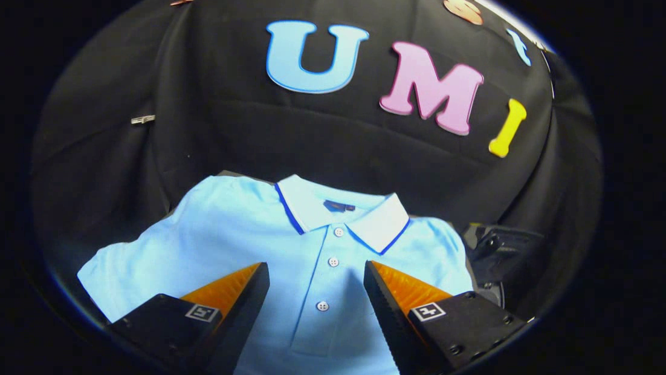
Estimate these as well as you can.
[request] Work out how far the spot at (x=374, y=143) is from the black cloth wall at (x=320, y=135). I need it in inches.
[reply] approximately 7.1 in
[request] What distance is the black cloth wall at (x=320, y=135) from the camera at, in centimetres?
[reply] approximately 62.6 cm
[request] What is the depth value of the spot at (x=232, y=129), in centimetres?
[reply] approximately 61.8 cm
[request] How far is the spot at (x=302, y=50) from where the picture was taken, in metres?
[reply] approximately 0.456 m
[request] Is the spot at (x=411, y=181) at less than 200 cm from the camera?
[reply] yep
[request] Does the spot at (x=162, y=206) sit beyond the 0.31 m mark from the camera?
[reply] yep
